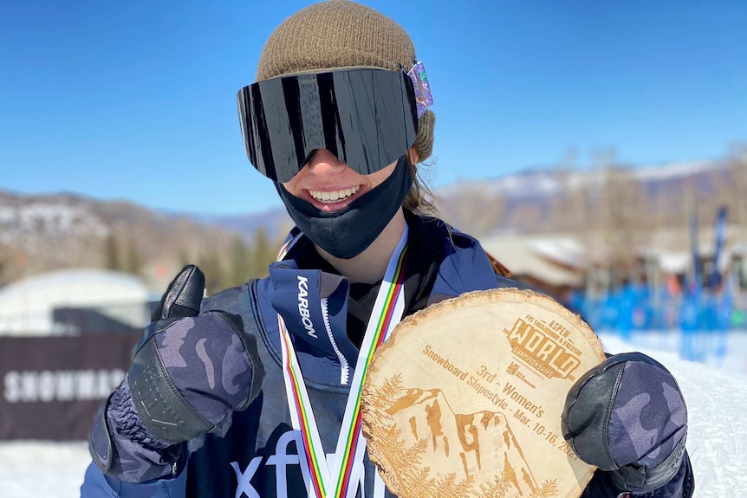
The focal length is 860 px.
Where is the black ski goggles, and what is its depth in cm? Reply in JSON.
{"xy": [328, 120], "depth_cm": 92.5}
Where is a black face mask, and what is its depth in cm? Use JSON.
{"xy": [351, 216], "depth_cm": 93.0}
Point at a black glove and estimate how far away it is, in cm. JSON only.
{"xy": [176, 384], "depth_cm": 77.8}
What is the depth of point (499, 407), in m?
0.812
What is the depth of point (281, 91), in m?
0.923
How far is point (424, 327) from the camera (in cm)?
81.8
